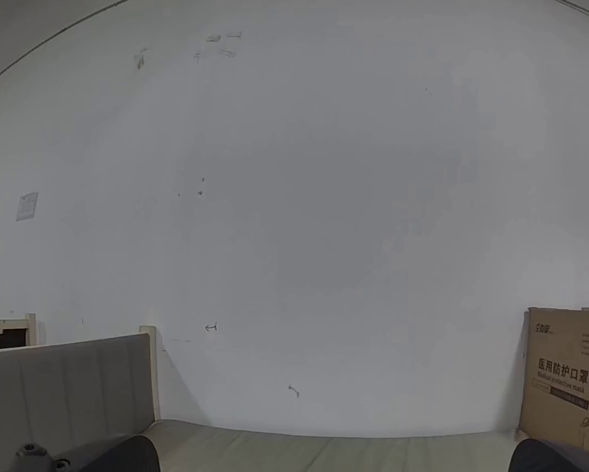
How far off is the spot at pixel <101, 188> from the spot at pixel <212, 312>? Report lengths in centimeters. 88.9 cm
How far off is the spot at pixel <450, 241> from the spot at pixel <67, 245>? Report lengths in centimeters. 179.9 cm
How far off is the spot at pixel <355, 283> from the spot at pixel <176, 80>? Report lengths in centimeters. 135.9 cm
